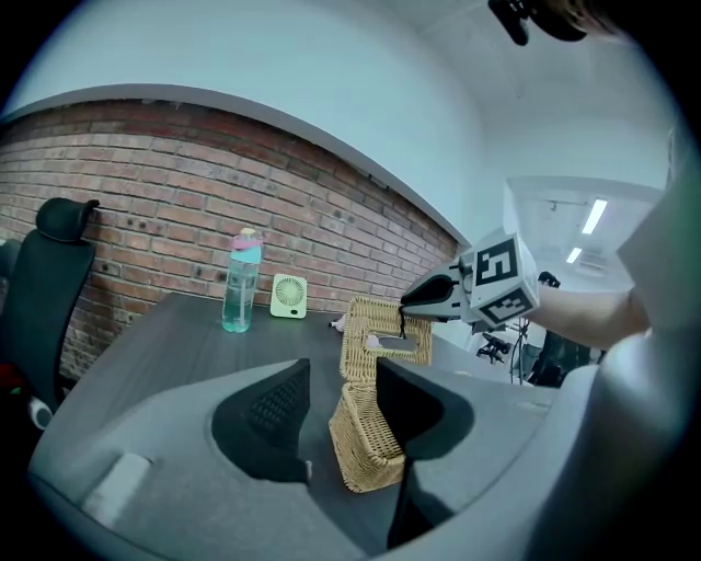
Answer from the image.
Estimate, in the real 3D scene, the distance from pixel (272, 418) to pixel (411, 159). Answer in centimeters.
95.7 centimeters
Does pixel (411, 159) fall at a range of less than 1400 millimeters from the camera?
Yes
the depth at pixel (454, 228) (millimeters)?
989 millimeters
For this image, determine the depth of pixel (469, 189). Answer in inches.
39.8 inches
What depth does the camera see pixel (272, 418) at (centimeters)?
7.2 centimeters
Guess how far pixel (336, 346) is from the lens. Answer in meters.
0.483 meters
